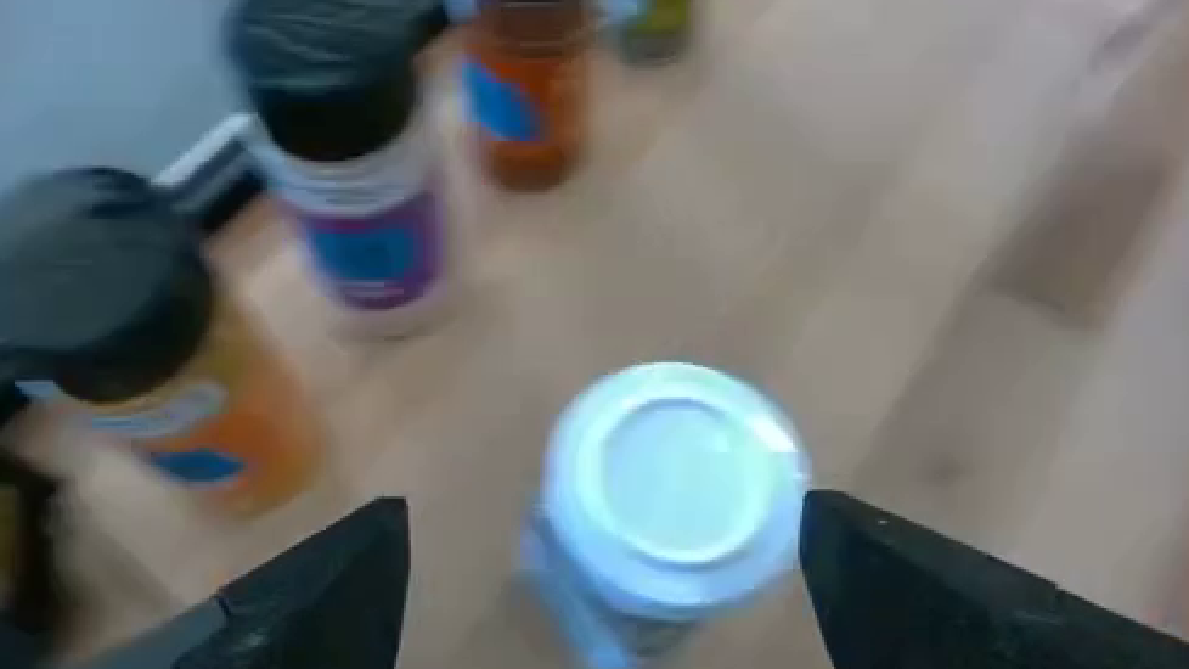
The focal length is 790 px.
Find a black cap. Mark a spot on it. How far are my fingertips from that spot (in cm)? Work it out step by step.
Where the fingertips would meet: at (598, 528), depth ~ 11.0 cm
Black cap: at (86, 278), depth ~ 14.9 cm
Ahead = object depth - fingertip depth = 14.9 - 11.0 = 3.9 cm
Right of the fingertips ~ -9.4 cm
Down from the fingertips ~ -4.0 cm
Straight-line distance = sqrt(ahead**2 + right**2 + down**2) = sqrt(3.9**2 + (-9.4)**2 + (-4.0)**2) = 10.9 cm
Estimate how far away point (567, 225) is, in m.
0.29
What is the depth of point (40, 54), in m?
1.44
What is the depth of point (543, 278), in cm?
27.7
